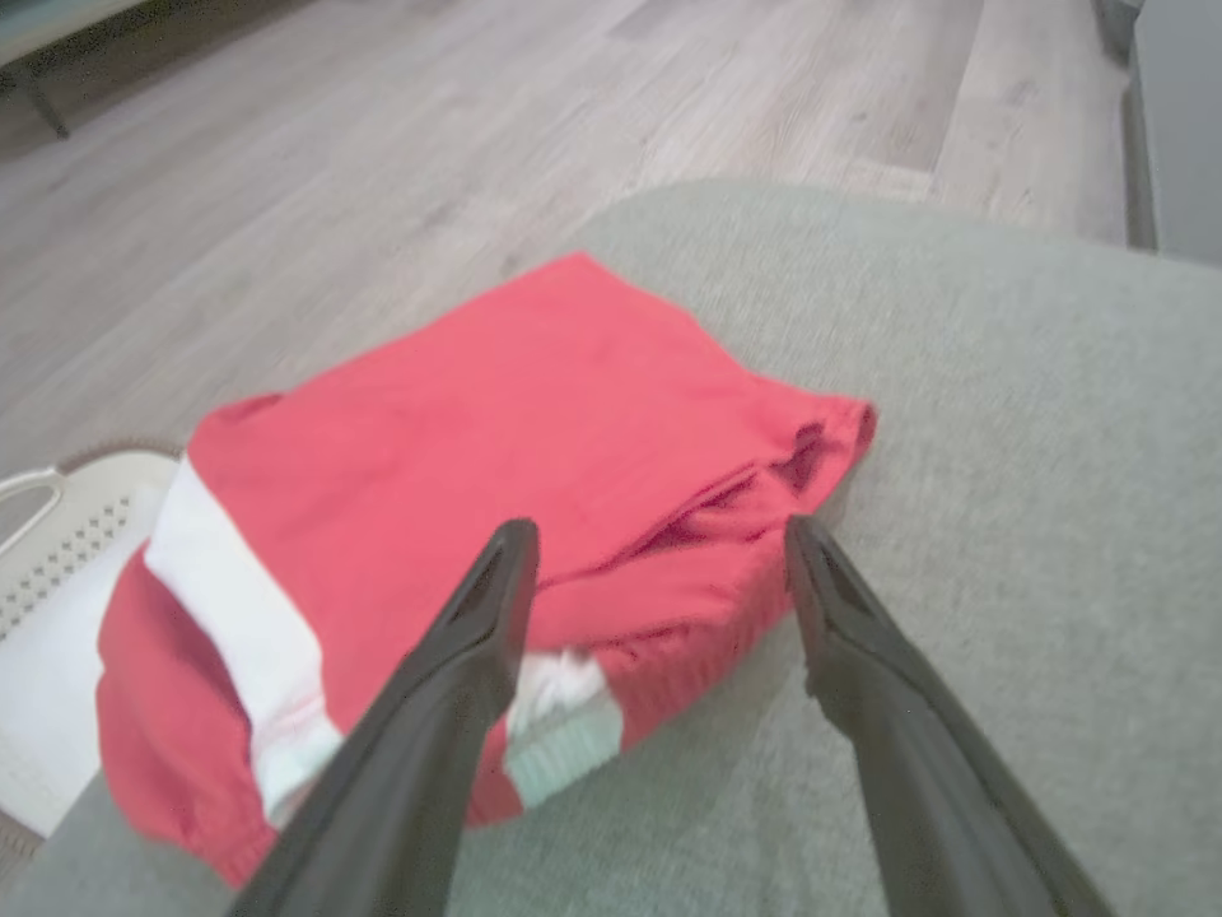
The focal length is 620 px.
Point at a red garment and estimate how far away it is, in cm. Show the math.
Position in the image: (507, 432)
Endpoints: (98, 729), (853, 399)
Span in pixels = sqrt((853 - 98)^2 + (729 - 399)^2) = 824 px
True span ≈ 20.4 cm
Distance = focal length * true span / span in pixels = 620 * 20.4 / 824 = 15.3 cm
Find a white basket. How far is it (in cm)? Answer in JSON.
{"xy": [8, 599], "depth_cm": 47.8}
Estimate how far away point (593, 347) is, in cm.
18.7
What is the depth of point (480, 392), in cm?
17.2
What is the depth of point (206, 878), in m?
0.138
